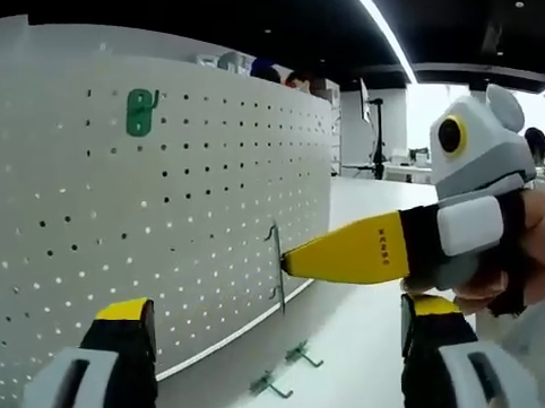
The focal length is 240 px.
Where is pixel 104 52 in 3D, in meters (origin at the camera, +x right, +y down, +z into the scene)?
(-0.149, -0.130, 0.139)

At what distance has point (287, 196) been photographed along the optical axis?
378 mm

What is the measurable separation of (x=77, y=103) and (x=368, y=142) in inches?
211.03

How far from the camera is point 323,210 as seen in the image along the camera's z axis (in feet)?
1.581

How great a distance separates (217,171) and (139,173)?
93 mm

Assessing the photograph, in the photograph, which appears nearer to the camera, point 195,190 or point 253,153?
point 195,190

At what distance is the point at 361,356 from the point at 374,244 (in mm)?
294

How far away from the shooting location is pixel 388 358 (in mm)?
260

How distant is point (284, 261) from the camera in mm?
99

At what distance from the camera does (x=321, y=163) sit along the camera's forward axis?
447 millimetres

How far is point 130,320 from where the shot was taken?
7.7cm

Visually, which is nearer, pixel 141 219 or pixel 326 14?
pixel 141 219

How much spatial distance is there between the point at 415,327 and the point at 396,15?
3844 millimetres

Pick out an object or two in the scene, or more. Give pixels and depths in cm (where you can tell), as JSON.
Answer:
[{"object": "green plastic hook", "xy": [141, 111], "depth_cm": 18.4}, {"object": "white perforated pegboard panel", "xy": [46, 241]}]

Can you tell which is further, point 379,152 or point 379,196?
point 379,152

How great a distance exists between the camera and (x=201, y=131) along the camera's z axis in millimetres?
239

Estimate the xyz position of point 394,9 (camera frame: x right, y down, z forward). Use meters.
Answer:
(1.667, -2.618, 2.122)

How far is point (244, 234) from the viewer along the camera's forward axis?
1.037 ft
